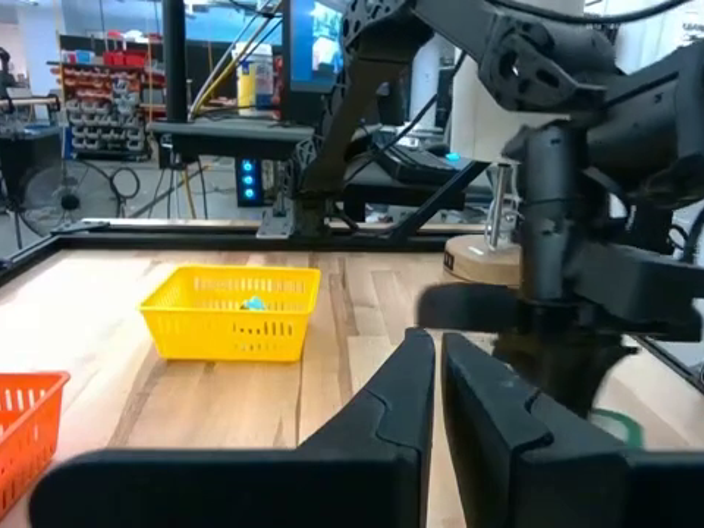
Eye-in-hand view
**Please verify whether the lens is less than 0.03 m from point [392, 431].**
no

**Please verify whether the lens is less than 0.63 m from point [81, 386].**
yes

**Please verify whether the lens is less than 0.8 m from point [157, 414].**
yes

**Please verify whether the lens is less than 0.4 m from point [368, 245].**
no

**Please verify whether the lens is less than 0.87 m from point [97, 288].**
yes

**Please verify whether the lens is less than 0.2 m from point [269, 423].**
no

